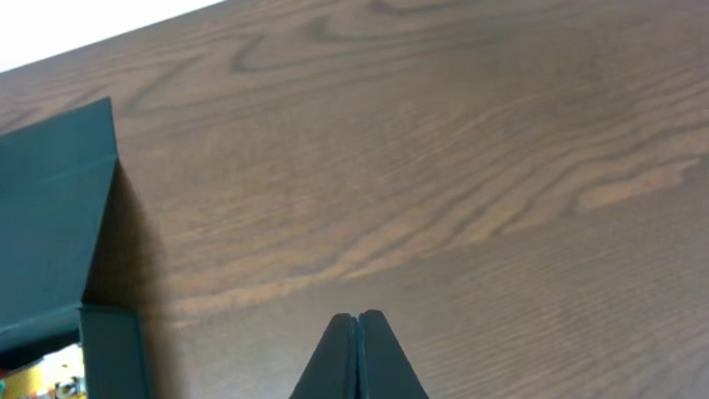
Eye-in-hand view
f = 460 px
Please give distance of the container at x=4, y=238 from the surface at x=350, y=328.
49.1 centimeters
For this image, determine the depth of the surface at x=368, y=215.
43.7 centimeters
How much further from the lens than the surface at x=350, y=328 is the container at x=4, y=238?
35.3 centimeters
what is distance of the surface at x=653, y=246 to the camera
39.8 centimeters
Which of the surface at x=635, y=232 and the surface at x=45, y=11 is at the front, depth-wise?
the surface at x=635, y=232
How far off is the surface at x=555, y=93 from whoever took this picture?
44.5 centimeters
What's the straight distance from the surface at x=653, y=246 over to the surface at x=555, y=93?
16.5 centimeters
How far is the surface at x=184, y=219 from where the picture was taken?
46.0 centimeters
